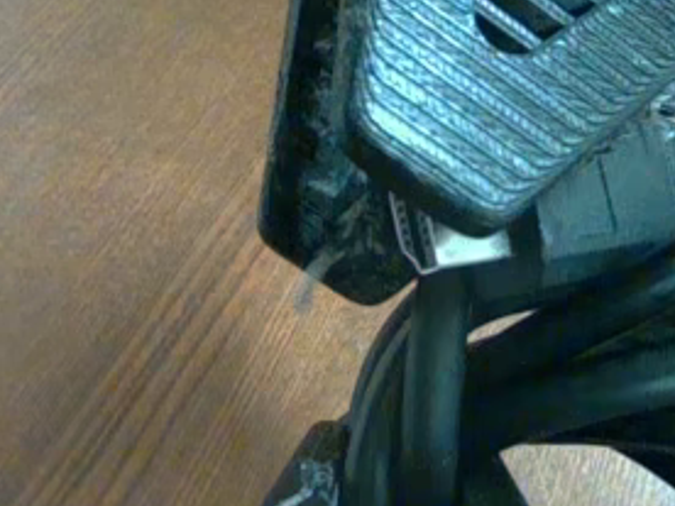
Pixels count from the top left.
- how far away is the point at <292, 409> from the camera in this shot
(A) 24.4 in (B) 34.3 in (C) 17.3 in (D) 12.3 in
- (D) 12.3 in
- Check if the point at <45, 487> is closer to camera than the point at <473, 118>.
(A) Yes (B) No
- (B) No
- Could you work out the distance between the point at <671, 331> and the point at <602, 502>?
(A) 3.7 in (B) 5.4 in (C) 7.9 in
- (C) 7.9 in
